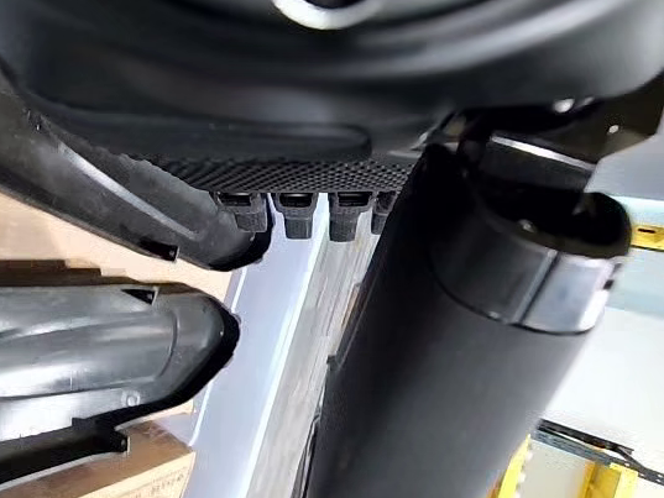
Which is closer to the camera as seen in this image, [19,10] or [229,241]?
[19,10]

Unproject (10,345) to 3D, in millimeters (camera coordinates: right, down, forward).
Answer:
(-217, 65, 247)

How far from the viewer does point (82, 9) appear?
0.045m

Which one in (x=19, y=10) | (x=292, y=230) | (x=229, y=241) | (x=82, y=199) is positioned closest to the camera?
(x=19, y=10)

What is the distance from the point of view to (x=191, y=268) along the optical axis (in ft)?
1.285

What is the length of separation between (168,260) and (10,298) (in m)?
0.114

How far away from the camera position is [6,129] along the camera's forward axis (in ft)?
0.727

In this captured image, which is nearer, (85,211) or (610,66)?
(610,66)

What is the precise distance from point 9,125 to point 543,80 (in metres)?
0.282

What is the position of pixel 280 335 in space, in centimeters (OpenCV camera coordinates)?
(-6.8, 11.5, 48.8)

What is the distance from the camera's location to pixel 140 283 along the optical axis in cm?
33.2

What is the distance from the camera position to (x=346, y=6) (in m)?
0.044

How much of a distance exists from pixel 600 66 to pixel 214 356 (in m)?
0.439

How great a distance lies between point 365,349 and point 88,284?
0.295 m

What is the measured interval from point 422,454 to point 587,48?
0.226ft

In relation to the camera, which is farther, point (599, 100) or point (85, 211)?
point (85, 211)

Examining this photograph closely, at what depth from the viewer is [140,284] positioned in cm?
32.8

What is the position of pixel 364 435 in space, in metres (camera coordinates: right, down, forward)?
(0.007, 0.038, 0.074)

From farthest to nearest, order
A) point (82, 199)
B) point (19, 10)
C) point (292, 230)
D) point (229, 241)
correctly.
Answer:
point (229, 241) → point (82, 199) → point (292, 230) → point (19, 10)

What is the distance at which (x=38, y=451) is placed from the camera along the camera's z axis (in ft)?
0.910

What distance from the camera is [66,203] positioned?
26.7 centimetres

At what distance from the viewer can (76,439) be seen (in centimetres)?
30.5

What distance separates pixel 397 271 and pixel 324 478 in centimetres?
5.3
